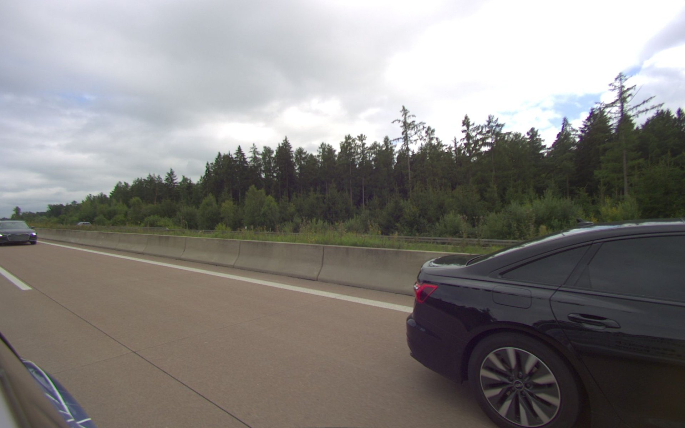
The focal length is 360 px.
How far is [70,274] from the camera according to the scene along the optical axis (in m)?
10.0

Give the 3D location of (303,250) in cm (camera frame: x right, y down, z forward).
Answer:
(-85, 93, 890)

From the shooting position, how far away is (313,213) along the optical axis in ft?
195

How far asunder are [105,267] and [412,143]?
229 feet

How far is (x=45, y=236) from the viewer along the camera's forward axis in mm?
29291

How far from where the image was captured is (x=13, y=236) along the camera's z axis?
79.1ft

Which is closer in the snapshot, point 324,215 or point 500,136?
point 324,215

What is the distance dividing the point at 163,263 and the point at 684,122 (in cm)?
10489

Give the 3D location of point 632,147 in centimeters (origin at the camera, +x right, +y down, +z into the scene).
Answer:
(4788, -1027, 5770)

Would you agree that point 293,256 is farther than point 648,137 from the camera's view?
No

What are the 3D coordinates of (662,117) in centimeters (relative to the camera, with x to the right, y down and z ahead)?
(6829, -1936, 7475)

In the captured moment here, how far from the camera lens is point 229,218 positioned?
248 ft

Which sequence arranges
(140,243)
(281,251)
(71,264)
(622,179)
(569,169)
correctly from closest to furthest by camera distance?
(281,251), (71,264), (140,243), (622,179), (569,169)

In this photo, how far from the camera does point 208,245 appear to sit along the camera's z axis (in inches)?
469

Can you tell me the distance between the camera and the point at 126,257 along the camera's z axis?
46.7 ft

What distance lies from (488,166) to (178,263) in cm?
7657

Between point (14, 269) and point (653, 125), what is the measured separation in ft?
315

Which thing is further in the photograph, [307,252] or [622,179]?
[622,179]

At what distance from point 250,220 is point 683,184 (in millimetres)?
57670

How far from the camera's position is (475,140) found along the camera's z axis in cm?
7773

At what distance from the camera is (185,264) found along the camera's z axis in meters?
11.9

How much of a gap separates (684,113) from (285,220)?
87869mm

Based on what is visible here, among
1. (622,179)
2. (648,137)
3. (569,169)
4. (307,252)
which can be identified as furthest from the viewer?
(569,169)
